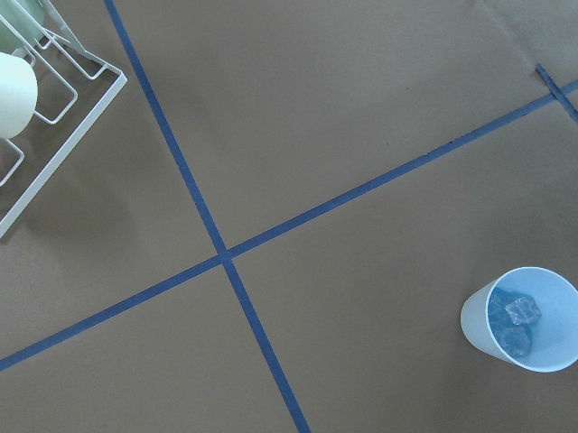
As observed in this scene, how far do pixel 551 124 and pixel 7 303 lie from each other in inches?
23.18

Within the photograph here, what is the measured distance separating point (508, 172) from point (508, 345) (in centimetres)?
17.6

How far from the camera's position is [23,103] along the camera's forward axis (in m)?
0.363

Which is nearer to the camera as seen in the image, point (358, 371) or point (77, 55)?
point (358, 371)

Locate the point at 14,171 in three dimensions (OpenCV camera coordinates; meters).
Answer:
(-0.294, -0.050, 0.448)

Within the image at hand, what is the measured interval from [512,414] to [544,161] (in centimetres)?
25.2

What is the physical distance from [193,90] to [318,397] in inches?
13.67

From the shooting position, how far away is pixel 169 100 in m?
0.471

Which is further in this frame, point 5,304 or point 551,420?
point 5,304

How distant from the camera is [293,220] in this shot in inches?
16.83

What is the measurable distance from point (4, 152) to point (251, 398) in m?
0.368

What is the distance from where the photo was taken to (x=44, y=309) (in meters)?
0.410

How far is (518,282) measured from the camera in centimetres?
36.2

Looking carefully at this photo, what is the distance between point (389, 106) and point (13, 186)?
1.352 ft

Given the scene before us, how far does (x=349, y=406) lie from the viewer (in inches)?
14.87

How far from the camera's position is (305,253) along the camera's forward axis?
41.8cm

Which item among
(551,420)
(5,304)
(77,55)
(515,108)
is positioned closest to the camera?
(551,420)

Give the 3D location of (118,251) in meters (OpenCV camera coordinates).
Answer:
(-0.172, 0.033, 0.424)

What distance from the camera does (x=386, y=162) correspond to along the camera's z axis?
442 millimetres

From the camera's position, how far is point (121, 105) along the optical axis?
0.471 metres

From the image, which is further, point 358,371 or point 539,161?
point 539,161

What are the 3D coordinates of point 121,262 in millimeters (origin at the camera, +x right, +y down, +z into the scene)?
(-168, 44, 421)

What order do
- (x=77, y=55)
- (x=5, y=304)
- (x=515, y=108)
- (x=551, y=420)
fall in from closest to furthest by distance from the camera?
1. (x=551, y=420)
2. (x=5, y=304)
3. (x=515, y=108)
4. (x=77, y=55)
